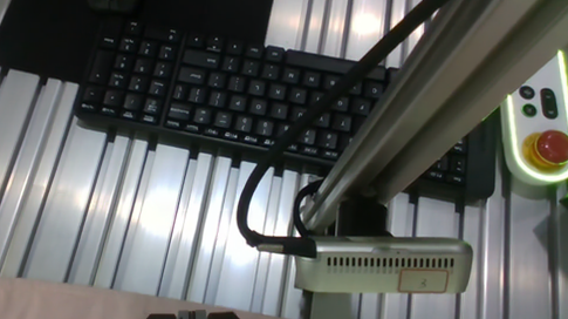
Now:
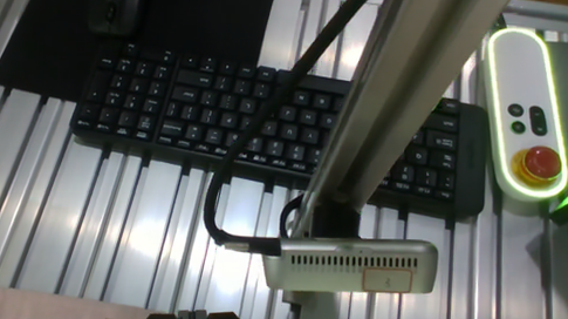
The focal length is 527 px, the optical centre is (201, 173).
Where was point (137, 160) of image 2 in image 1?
[143, 143]
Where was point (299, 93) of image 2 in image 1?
[309, 74]
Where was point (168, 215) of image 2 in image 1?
[177, 199]
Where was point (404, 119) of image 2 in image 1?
[456, 123]
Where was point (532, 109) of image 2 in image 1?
[543, 91]
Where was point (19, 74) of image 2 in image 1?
[16, 53]
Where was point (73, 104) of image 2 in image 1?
[74, 86]
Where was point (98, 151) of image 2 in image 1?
[103, 135]
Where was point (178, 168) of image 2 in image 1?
[186, 152]
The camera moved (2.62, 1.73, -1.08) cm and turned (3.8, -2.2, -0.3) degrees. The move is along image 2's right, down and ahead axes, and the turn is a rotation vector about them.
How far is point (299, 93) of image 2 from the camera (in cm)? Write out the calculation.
Match in image 1: (309, 74)
Lens distortion: small
With the camera's turn undone = (309, 74) rotated by (-3.8, 2.2, 0.3) degrees = (329, 110)
Disparity in x = 329 - 299 = 30 px
Pixels from centre = 329 - 201 = 128 px
Depth = (focal length * move right - pixels from centre * move ahead) / disparity = (527 * 2.62 - 128 * (-1.08)) / 30 = (1380.74 - (-138.24)) / 30 = 1518.98 / 30 = 50.6 cm
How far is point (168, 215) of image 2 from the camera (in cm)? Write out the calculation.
Match in image 1: (177, 199)
Lens distortion: small
With the camera's turn undone = (177, 199) rotated by (-3.8, 2.2, 0.3) degrees = (197, 234)
Disparity in x = 197 - 168 = 29 px
Pixels from centre = 197 - 201 = -4 px
Depth = (focal length * move right - pixels from centre * move ahead) / disparity = (527 * 2.62 - (-4) * (-1.08)) / 29 = (1380.74 - 4.32) / 29 = 1376.42 / 29 = 47.5 cm
